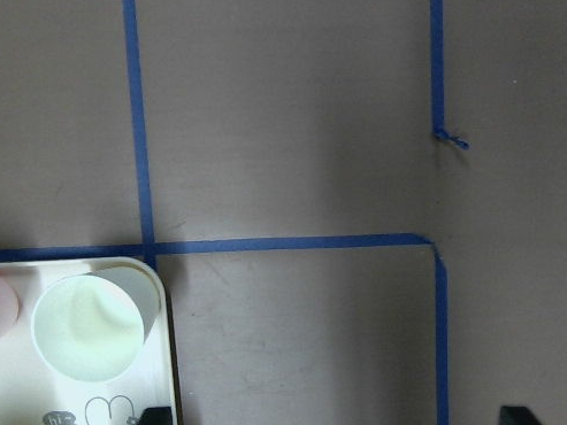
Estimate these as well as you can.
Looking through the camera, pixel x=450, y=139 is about 422mm away.
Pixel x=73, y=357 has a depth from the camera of 394mm.
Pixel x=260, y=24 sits 421mm from the camera.
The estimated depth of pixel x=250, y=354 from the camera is 450mm.
